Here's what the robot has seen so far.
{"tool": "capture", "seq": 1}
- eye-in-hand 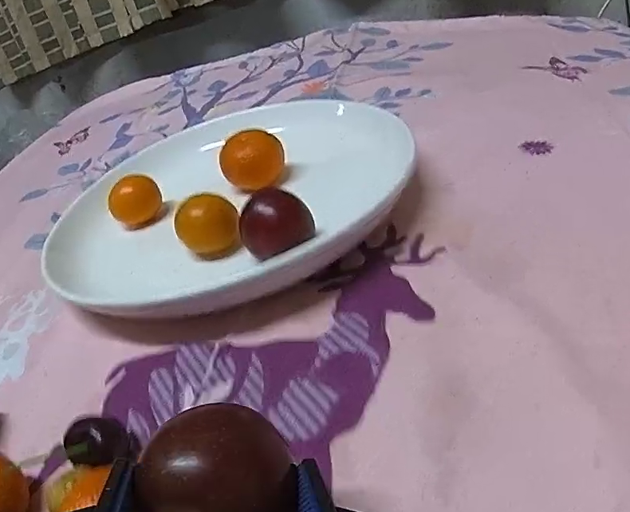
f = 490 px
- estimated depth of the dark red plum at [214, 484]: 0.098 meters
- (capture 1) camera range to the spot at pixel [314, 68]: 0.541 meters
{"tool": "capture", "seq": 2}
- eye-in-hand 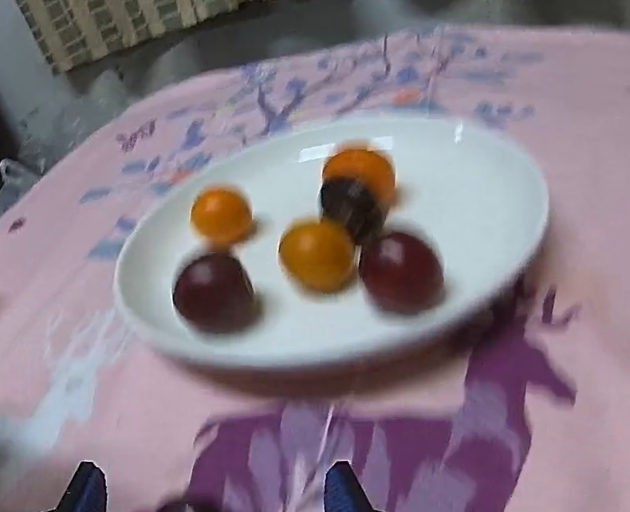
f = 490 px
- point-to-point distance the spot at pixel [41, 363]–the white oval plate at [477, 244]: 0.276 meters
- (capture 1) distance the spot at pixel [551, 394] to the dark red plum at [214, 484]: 0.133 meters
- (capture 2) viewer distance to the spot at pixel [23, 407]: 0.248 meters
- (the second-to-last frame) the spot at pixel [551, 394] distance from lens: 0.167 meters
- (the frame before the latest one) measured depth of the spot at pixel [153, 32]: 1.113 meters
